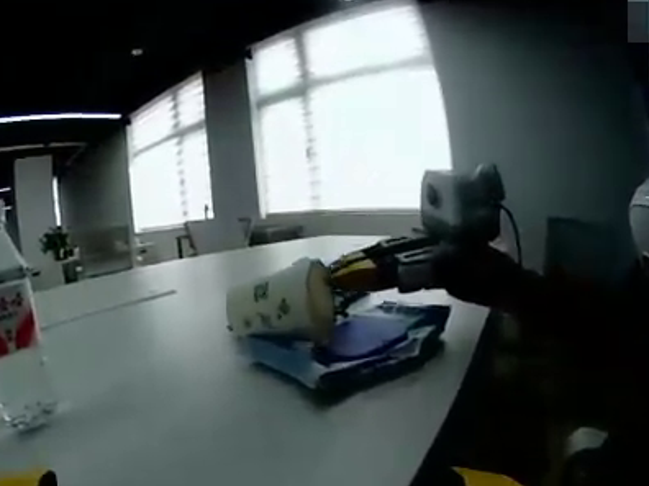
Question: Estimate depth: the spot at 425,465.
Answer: The photo places the spot at 425,465 at a depth of 16 cm.

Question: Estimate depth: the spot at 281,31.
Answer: The photo places the spot at 281,31 at a depth of 290 cm.

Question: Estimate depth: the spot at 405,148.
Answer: The photo places the spot at 405,148 at a depth of 251 cm.

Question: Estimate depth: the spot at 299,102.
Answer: The photo places the spot at 299,102 at a depth of 294 cm.

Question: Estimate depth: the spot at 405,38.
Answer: The photo places the spot at 405,38 at a depth of 237 cm.

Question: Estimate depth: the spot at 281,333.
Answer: The photo places the spot at 281,333 at a depth of 29 cm.

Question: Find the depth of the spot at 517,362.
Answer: The camera sees the spot at 517,362 at a depth of 193 cm.

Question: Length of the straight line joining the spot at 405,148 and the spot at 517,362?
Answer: Measured in 3D, the distance from the spot at 405,148 to the spot at 517,362 is 167 cm.

